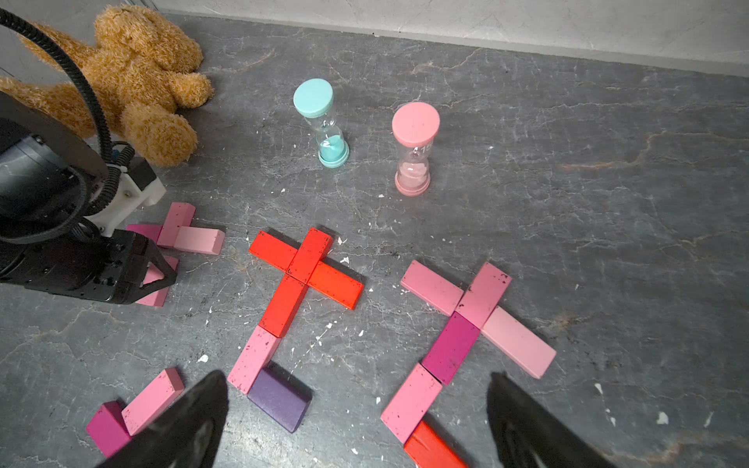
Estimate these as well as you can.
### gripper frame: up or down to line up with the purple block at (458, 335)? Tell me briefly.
It's down.

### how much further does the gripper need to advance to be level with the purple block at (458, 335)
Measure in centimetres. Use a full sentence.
The purple block at (458, 335) lies ahead of the gripper tips, along the gripper axis, by 12.7cm.

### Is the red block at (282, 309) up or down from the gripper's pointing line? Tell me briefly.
It's down in the gripper's frame.

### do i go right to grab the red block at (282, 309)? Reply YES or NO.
NO

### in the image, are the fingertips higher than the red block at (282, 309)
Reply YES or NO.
NO.

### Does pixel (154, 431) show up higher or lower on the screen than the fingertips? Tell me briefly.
Pixel (154, 431) is lower in the picture.

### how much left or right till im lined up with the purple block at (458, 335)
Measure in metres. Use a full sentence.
The left/right displacement of the purple block at (458, 335) relative to the tool tip is 0.095m right.

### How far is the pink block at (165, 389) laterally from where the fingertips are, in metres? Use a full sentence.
The side-to-side move that centers the gripper on the pink block at (165, 389) is 0.216m left.

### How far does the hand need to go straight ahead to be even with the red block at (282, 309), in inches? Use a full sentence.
Only counting the approach direction, the red block at (282, 309) is forward of the fingertip plane by 6.5in.

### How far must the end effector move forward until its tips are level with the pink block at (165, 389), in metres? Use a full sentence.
To be level with the pink block at (165, 389), the gripper must still advance 0.123m.

